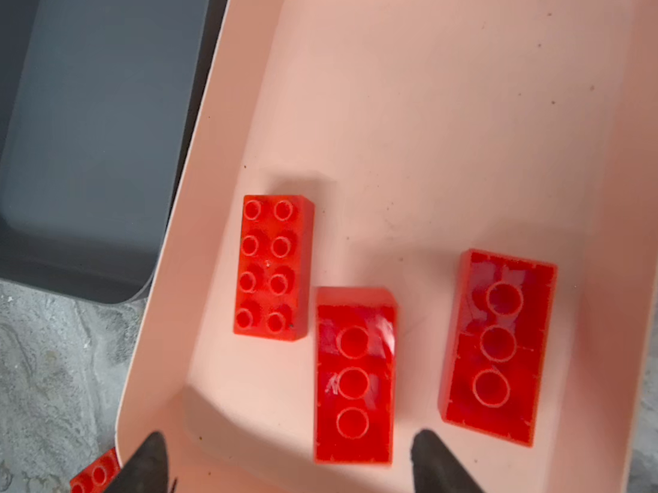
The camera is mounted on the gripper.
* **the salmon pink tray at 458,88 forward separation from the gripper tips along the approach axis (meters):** 0.139
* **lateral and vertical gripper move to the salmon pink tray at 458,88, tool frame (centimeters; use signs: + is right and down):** [8.5, -5.5]
